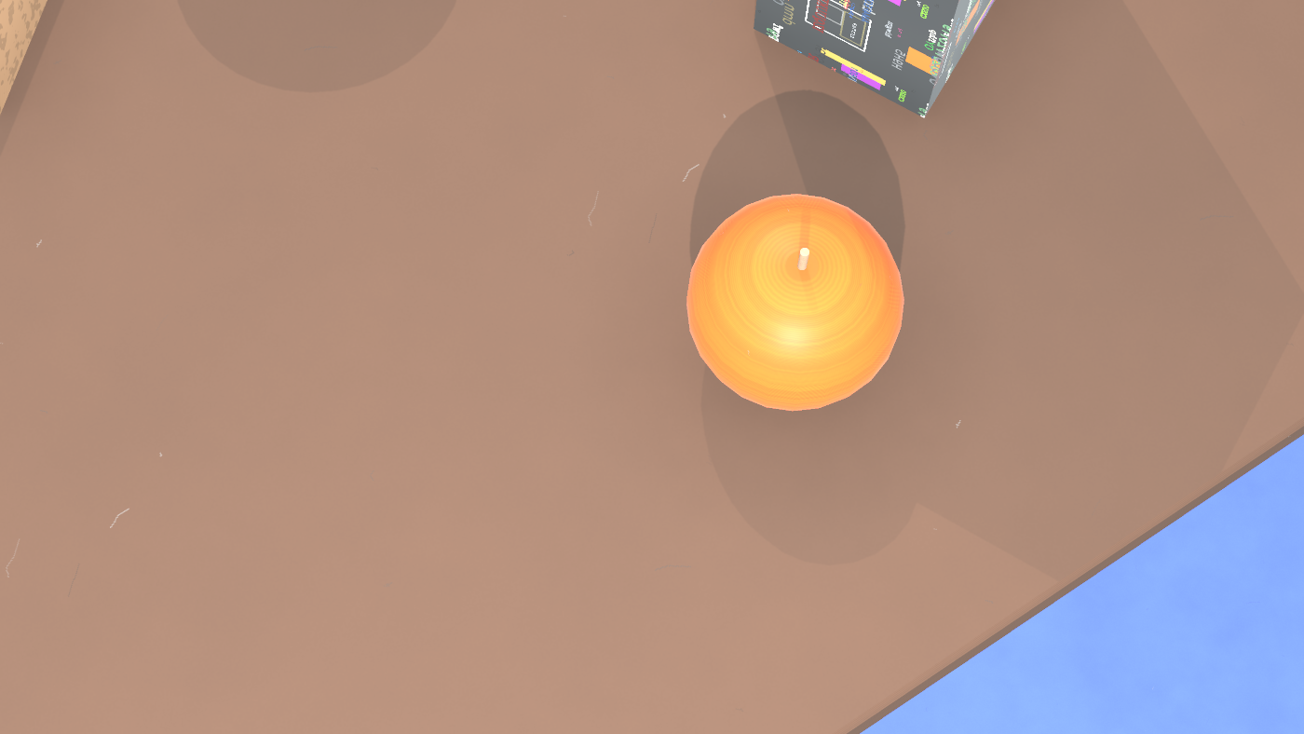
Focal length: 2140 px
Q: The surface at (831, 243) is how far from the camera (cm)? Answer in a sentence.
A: From where the picture was taken, the surface at (831, 243) is about 58.3 cm away.
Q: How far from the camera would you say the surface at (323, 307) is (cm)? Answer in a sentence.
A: The camera sees the surface at (323, 307) at a depth of 63.4 cm.
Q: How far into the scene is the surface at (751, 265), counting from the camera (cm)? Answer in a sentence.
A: The distance between the lens and the surface at (751, 265) is 58.1 cm.
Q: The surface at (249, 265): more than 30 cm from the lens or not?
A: Yep
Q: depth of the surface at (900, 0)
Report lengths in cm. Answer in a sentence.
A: The distance between the lens and the surface at (900, 0) is 60.2 cm.
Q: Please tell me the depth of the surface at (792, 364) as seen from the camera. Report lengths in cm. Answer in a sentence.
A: The surface at (792, 364) is at a depth of 58.1 cm.
